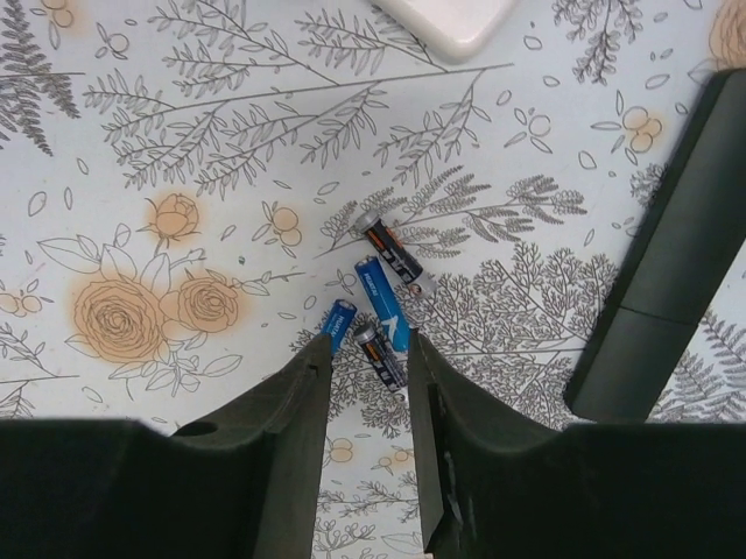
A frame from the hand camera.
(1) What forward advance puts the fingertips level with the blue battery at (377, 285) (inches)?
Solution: Approx. 1.5 in.
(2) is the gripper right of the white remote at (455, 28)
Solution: No
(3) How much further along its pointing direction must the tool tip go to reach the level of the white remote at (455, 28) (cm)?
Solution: 7.9 cm from the fingertips.
